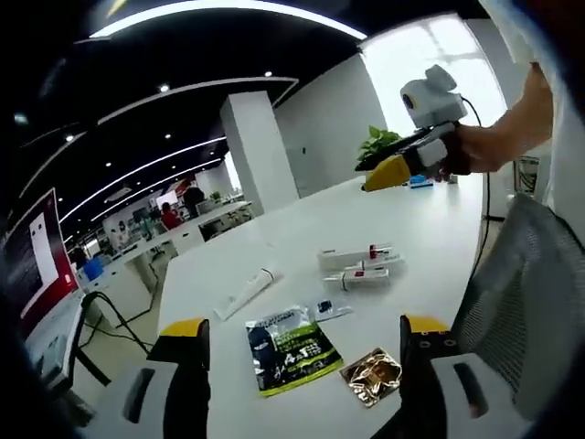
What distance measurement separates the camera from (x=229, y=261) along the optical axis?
2.126 ft

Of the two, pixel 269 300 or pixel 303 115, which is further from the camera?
pixel 303 115

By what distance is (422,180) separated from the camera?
2.668 feet

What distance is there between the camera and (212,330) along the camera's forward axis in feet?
1.05

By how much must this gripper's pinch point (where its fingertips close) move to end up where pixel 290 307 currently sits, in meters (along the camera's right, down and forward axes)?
(-0.019, 0.091, 0.215)

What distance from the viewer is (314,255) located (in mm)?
511

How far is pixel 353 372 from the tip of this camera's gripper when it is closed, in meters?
0.15

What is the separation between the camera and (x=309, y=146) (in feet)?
10.97

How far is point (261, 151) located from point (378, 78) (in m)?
2.09

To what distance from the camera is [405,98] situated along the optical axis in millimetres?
171

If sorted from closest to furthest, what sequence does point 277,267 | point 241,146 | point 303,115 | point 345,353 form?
point 345,353 < point 277,267 < point 241,146 < point 303,115

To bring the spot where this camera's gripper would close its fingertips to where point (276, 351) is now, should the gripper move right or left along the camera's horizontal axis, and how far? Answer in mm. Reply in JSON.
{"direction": "left", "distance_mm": 35}

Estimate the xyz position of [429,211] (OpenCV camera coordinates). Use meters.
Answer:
(0.425, -0.066, 0.543)

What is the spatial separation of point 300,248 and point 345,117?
9.035 ft

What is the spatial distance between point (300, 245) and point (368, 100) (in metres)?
2.63

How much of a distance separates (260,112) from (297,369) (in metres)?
3.26

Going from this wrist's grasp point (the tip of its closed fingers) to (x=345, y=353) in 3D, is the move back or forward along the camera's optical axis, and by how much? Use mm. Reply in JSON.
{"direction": "forward", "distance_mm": 89}

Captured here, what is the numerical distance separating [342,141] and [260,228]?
2.48 m

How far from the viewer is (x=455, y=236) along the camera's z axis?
36.2 cm

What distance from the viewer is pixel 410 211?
1.949ft

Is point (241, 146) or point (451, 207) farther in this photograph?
point (241, 146)

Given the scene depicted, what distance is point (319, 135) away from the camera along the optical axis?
3067mm

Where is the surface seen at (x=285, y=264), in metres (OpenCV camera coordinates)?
(-0.044, 0.089, 0.511)

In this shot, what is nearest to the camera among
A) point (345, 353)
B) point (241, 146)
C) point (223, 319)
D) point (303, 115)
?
point (345, 353)

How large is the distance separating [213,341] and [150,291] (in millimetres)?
2994

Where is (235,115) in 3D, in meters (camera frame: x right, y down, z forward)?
(-1.008, -1.751, 2.416)

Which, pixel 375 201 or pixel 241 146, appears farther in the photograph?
pixel 241 146
